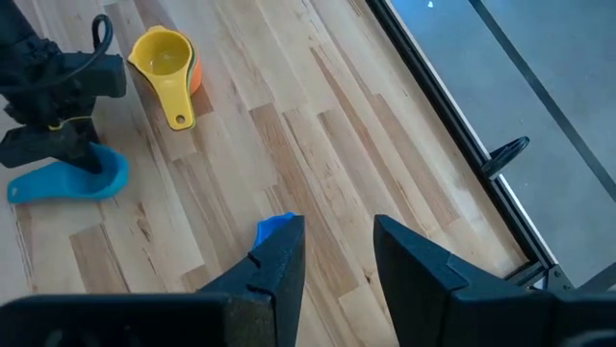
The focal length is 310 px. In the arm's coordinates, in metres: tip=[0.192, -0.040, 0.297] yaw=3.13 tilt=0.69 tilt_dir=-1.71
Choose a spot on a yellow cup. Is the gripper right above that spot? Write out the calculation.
Yellow cup: at (161, 57)
Going straight down, the gripper lands at: (295, 266)
Offset right in the picture ≈ -0.196 m
Offset up in the picture ≈ 0.273 m
Picture right, in the arm's axes = (cos(yaw), sin(yaw)) = (cos(3.13), sin(3.13)) = (-1.000, 0.012)
Picture up, in the arm's axes = (-sin(yaw), cos(yaw)) = (-0.012, -1.000)
Move = offset right × picture right + offset up × picture up = -0.196 × (-1.000, 0.012) + 0.273 × (-0.012, -1.000) = (0.193, -0.275) m
New position = tip + move = (0.192, -0.040) + (0.193, -0.275) = (0.385, -0.315) m
Length of the move = √(0.193² + (-0.275)²) = 0.336 m
Lined up (within 0.02 m)? 0.336 ≥ 0.02, so no
